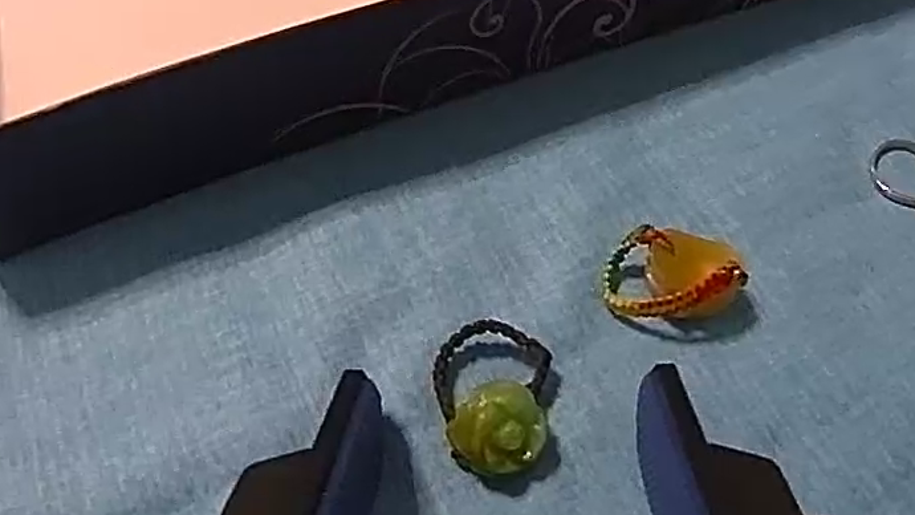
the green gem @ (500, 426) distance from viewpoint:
12 centimeters
